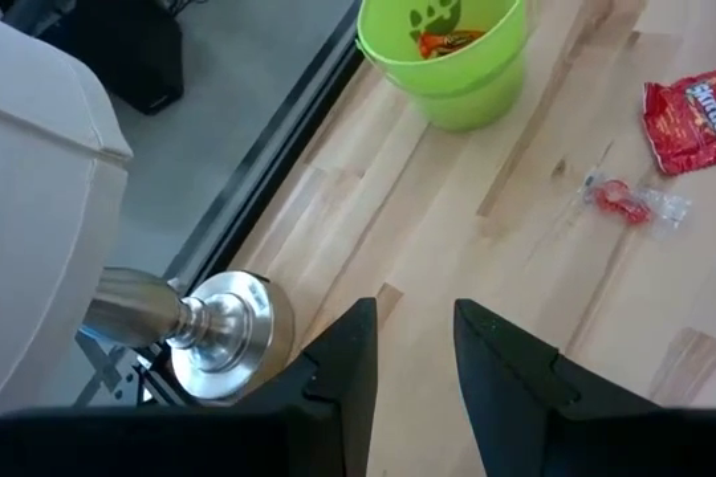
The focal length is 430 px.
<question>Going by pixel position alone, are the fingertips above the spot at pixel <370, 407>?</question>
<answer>Yes.</answer>
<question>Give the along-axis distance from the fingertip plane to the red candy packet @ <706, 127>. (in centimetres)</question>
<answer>Around 24.9 centimetres forward.</answer>
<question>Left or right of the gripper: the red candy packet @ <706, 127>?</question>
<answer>Right!</answer>
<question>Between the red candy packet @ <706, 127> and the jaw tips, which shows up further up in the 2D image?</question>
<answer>The red candy packet @ <706, 127> is further up in the 2D image.</answer>
